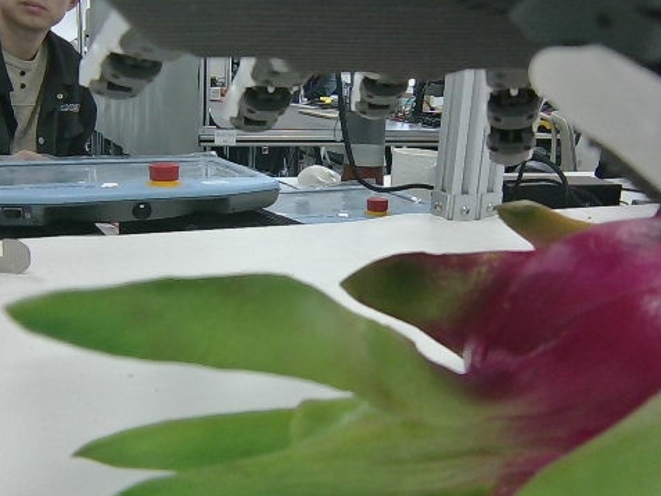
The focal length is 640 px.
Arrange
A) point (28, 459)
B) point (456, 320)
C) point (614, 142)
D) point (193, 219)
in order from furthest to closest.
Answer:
point (193, 219) > point (28, 459) > point (456, 320) > point (614, 142)

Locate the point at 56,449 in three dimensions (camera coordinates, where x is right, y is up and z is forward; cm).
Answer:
(-9.5, -7.0, 22.2)

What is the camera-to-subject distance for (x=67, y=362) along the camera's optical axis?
285 millimetres

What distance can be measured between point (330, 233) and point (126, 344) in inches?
17.00

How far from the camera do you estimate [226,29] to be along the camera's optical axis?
8.6 cm

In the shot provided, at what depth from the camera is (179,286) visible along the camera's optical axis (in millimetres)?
112

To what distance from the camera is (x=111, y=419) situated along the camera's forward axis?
243mm

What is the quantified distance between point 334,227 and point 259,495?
425 millimetres

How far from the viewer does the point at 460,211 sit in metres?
0.608

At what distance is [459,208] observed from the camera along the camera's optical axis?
0.606 metres

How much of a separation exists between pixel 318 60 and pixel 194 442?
106mm

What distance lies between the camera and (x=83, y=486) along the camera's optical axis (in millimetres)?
205

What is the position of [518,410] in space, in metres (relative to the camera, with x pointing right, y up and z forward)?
(0.040, -0.035, 0.139)

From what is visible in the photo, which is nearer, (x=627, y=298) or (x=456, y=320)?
(x=627, y=298)

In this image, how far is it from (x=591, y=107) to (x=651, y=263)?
0.208 ft

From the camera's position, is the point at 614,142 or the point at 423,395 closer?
the point at 614,142

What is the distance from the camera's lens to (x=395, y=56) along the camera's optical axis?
9.1 cm

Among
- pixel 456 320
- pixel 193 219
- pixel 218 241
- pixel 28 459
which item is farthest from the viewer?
pixel 193 219

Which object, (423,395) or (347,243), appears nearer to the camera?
(423,395)

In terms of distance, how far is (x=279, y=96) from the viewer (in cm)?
19.1

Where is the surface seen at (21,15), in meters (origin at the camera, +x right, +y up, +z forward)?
(-0.625, 0.469, 1.265)

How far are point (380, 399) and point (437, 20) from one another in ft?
0.261

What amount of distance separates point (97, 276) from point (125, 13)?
337 millimetres
